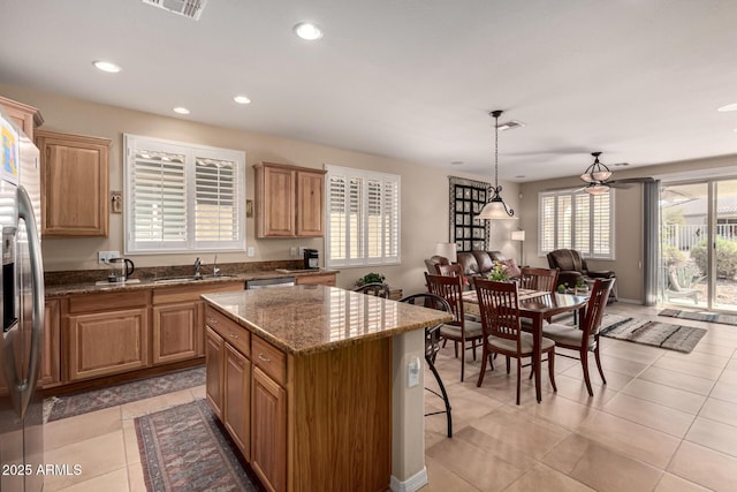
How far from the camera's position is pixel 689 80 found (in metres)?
3.08

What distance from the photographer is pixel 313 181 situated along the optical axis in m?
4.89

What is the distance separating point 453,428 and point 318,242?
3367mm

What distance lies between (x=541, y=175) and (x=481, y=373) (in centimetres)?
612

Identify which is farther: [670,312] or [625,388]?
[670,312]

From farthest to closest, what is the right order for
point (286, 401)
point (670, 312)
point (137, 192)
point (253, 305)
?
point (670, 312) → point (137, 192) → point (253, 305) → point (286, 401)

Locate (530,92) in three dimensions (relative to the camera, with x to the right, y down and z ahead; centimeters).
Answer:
(154, -145, 336)

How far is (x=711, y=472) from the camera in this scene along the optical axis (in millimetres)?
2111

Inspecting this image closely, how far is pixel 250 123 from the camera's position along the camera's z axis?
4309mm

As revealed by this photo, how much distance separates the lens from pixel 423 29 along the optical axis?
233cm

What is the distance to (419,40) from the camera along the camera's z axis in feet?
8.11

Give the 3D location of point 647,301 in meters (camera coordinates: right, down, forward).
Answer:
(5.45, 1.08, 6.90)

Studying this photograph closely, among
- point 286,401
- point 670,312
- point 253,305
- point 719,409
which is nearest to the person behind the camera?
point 286,401

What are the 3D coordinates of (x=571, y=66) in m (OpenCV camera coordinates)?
(1.63, -1.44, 2.83)

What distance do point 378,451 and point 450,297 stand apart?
6.23 ft

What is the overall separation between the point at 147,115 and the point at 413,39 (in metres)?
3.12

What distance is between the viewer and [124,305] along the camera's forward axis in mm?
3309

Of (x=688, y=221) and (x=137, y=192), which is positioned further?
(x=688, y=221)

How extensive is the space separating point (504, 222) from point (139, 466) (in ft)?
27.2

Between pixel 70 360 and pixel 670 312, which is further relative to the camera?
pixel 670 312

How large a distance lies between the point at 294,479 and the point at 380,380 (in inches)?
23.6

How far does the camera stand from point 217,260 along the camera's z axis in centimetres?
439

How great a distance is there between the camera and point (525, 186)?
895 cm
